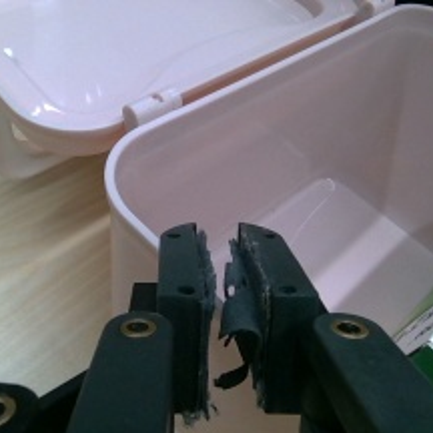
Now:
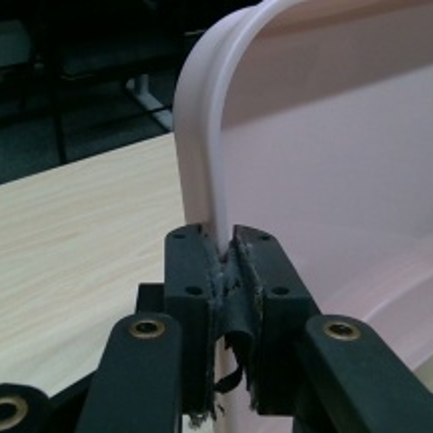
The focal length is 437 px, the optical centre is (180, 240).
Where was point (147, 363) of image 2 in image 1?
on the gripper
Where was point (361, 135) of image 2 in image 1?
out of view
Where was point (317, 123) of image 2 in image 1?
out of view
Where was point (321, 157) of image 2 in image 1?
out of view
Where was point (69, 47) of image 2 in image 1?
out of view
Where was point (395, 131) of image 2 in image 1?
out of view
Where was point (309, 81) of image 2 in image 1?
out of view
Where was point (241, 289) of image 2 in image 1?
on the gripper
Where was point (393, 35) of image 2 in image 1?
out of view
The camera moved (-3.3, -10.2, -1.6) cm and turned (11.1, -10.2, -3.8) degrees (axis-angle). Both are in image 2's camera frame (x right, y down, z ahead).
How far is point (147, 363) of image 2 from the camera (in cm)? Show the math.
Same point in image 1: it moves with the camera, so can't triangulate
Depth: about 6.3 cm
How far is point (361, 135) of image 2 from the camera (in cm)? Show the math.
Same point in image 1: out of view, so can't triangulate
Depth: about 17.6 cm
